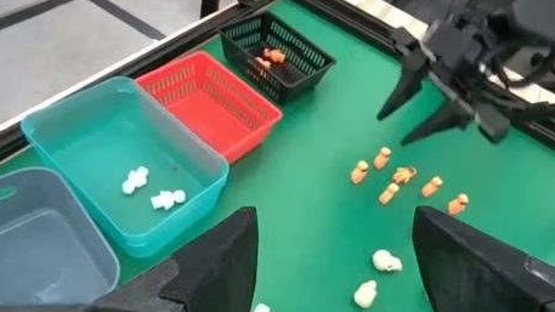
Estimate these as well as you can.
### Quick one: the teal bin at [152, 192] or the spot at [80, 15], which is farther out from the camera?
The spot at [80, 15].

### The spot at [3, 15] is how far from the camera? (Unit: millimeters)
1860 mm.

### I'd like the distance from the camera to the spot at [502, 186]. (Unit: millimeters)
578 mm.

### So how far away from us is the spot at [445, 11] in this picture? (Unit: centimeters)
258.6 cm.

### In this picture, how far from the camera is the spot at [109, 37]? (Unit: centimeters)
192.6 cm.

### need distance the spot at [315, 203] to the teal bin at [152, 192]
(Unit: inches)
7.6 in.

